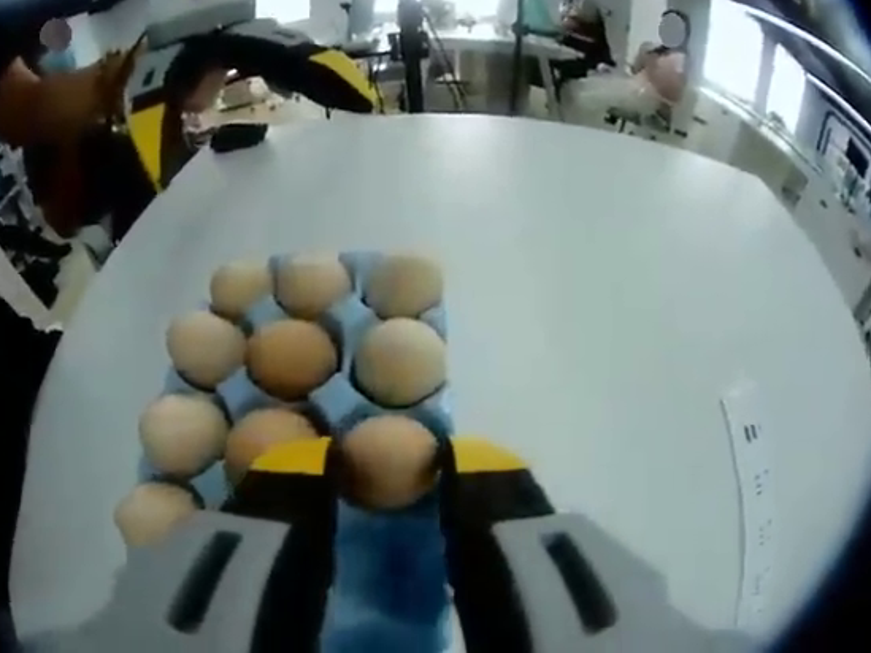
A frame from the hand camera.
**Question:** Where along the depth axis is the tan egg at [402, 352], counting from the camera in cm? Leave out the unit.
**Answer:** 13.6

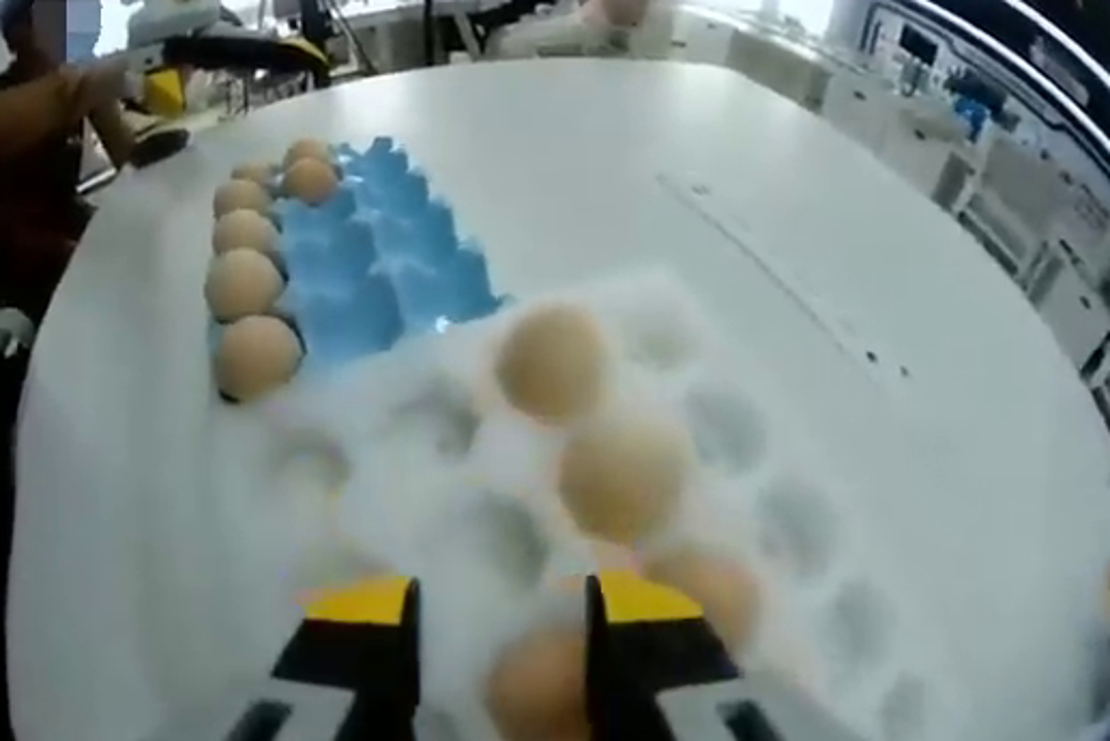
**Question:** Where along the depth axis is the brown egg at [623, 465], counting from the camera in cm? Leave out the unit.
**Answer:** 14.0

